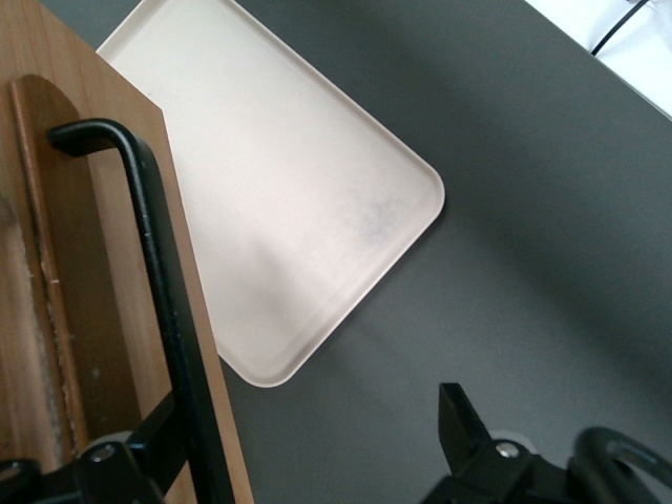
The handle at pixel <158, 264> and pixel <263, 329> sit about 27.8 cm from each other.
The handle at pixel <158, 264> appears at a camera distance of 12.8 cm.
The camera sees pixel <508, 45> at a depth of 39.4 cm.
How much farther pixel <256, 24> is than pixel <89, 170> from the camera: 25.6 cm.
